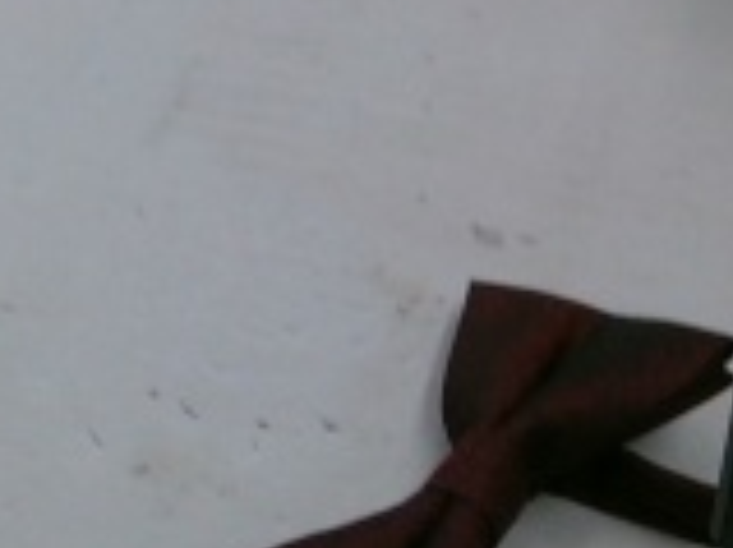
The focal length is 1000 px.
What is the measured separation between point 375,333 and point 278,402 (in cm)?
3.1

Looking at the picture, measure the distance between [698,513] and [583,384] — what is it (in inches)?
1.27

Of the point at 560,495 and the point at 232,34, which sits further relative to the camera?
the point at 232,34

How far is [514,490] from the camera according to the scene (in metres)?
0.190

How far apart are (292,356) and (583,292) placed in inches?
2.86

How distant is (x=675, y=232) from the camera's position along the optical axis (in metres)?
0.269

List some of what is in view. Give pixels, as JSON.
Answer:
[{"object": "bow tie", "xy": [458, 531]}]

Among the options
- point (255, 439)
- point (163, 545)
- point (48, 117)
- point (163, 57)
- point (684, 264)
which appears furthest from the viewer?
point (163, 57)

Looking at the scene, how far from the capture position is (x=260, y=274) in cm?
24.6

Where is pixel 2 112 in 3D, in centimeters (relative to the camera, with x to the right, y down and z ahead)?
(-10.9, -4.9, 28.9)

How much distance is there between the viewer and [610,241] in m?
0.264

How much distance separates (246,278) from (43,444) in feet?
0.217

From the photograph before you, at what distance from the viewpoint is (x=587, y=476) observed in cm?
20.6

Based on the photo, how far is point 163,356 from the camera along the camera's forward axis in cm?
22.4

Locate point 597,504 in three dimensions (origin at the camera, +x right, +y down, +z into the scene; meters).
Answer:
(0.044, 0.045, 0.204)

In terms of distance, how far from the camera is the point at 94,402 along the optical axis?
213mm

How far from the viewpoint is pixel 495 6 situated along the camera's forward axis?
1.138ft

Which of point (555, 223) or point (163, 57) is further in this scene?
point (163, 57)
